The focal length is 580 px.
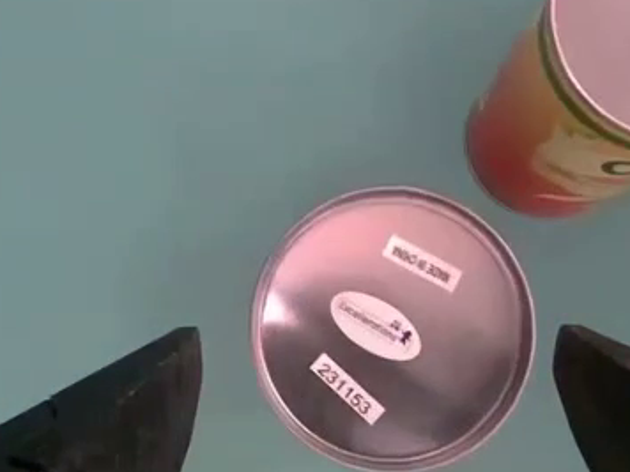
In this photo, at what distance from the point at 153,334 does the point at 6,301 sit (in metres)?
0.06

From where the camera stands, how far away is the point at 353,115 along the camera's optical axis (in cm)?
24.5

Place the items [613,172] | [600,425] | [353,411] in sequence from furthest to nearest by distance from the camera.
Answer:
[613,172]
[353,411]
[600,425]

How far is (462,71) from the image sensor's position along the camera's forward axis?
24.7 centimetres

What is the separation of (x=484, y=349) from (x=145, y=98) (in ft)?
0.59

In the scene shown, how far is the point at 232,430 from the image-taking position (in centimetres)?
22.4

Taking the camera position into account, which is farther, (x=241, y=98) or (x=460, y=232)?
(x=241, y=98)

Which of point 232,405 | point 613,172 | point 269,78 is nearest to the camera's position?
point 613,172

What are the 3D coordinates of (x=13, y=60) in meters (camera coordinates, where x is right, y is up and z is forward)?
(-0.128, 0.074, 0.253)

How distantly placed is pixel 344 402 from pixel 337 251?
1.44 inches

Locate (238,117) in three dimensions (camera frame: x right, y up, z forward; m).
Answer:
(-0.032, 0.049, 0.246)

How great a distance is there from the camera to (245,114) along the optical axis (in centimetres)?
24.6

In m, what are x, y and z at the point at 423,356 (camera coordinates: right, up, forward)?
(0.026, -0.029, 0.138)

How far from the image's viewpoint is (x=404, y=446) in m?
0.14

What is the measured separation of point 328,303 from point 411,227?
0.091ft

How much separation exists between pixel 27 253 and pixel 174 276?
0.199ft

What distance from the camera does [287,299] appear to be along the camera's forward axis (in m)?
0.14

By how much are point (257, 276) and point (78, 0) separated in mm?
144

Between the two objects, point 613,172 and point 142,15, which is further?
point 142,15

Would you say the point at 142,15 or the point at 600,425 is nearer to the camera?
the point at 600,425

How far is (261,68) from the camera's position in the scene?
25.0cm

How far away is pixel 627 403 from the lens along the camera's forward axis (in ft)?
0.27

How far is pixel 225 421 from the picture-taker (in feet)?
0.74
